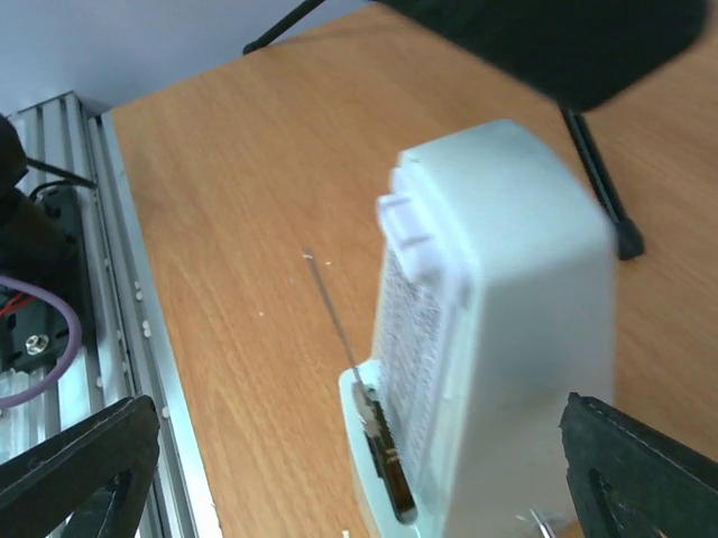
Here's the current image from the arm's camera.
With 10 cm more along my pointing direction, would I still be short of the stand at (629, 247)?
Yes.
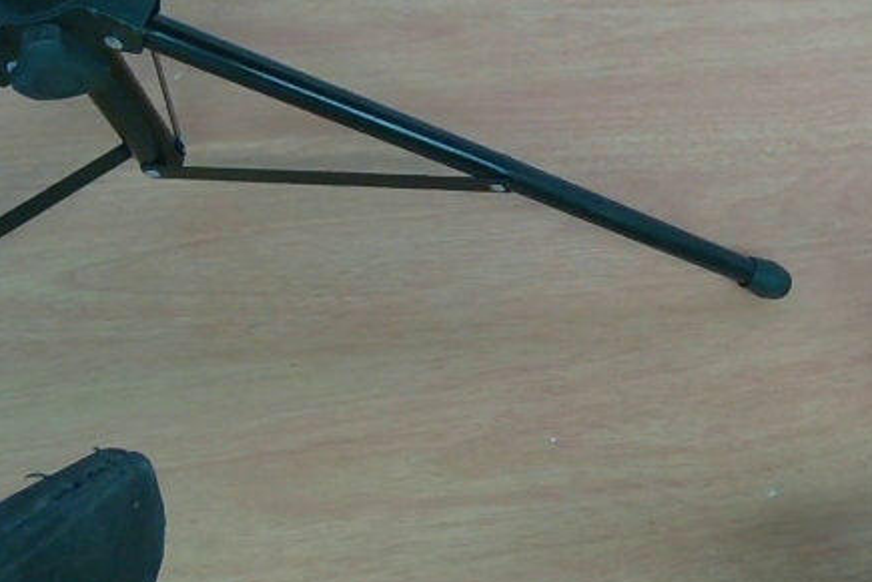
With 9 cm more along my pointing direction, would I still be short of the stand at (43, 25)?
Yes.
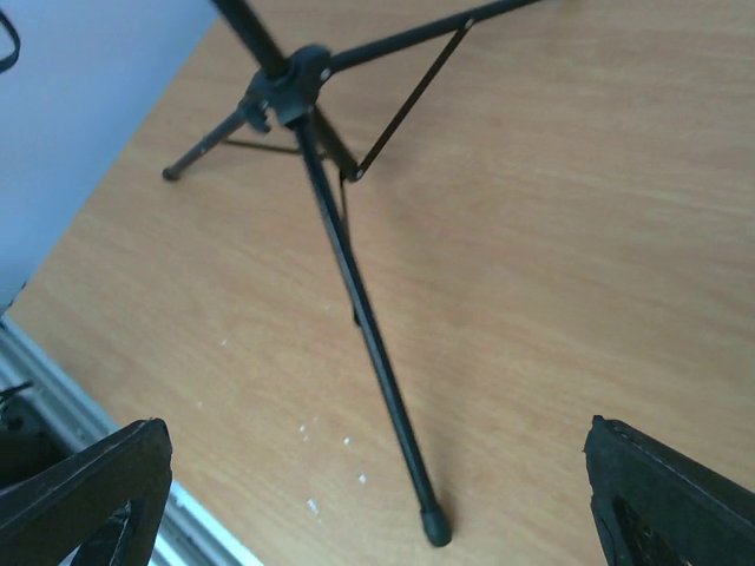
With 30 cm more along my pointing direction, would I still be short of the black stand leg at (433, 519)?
No.
